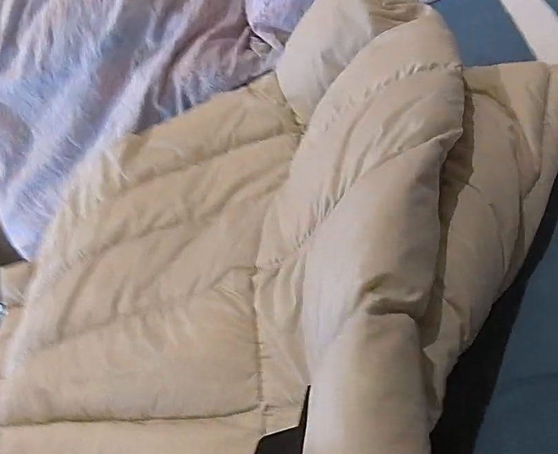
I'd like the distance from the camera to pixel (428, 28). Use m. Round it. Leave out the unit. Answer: 0.14
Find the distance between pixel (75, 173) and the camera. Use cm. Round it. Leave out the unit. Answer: 59
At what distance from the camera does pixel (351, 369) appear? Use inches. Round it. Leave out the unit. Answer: 3
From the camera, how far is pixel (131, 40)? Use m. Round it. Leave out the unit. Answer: 0.44
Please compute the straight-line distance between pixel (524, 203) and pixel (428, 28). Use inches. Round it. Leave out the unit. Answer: 3
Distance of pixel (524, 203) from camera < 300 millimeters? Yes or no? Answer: Yes.
